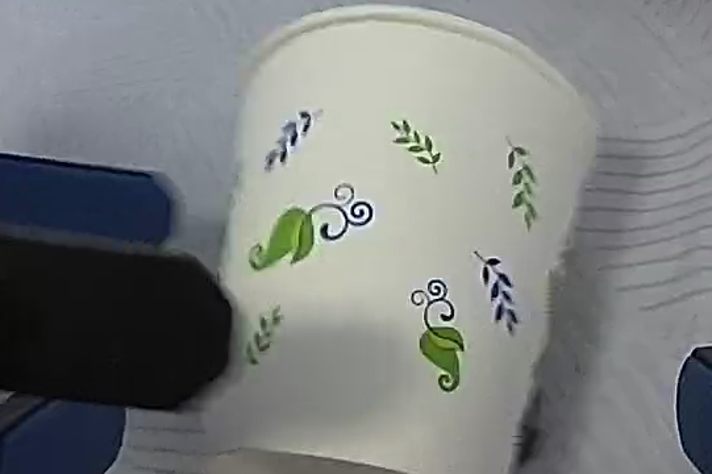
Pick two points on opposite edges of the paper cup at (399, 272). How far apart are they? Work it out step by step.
Physical size ≈ 5.5 cm
Edge pixels: (225, 230), (548, 308)
Size in the image = √((548 - 225)² + (308 - 230)²) = 332 px
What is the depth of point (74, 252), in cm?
10.4
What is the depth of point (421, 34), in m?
0.16
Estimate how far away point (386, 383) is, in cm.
14.1
